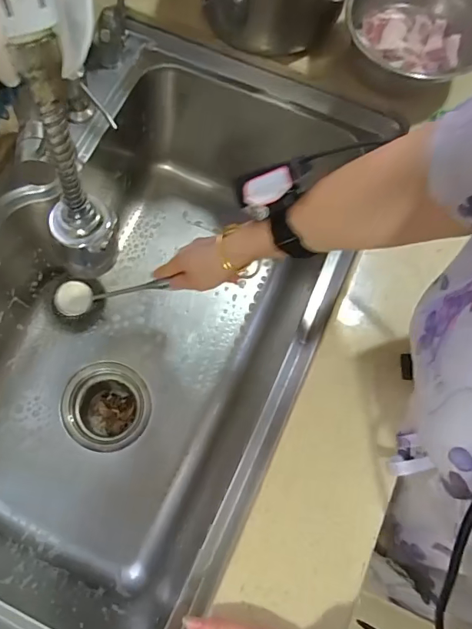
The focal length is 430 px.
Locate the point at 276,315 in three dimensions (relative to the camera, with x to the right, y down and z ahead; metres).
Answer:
(0.050, 0.009, 0.694)

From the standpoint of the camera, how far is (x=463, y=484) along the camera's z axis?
0.260 meters

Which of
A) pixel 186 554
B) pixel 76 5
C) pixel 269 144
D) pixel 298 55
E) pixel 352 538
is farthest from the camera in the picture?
pixel 269 144

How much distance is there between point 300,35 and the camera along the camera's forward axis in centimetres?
59.2

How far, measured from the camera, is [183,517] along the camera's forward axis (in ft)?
1.919

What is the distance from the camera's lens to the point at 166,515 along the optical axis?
58.1cm

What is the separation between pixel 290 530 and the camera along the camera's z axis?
40.5 centimetres

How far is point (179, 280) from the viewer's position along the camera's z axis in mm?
552

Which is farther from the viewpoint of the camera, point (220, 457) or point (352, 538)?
point (220, 457)

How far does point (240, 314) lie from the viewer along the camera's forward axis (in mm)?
740

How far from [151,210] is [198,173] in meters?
0.102

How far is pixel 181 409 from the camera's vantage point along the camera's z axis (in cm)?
65.8

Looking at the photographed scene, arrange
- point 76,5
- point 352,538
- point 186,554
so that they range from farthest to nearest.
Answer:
point 186,554
point 352,538
point 76,5

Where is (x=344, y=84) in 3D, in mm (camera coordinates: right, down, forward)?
(123, -284, 625)

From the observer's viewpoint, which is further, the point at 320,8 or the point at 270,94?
the point at 270,94

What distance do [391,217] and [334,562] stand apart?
30.3 centimetres

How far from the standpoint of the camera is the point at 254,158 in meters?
0.727

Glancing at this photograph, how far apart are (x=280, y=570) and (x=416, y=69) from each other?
23.80 inches

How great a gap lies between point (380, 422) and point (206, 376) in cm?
29.1

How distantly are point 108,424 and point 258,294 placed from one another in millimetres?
328

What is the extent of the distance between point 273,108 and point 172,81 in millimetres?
148

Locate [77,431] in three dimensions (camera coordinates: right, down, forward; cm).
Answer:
(-24.4, 18.1, 60.7)
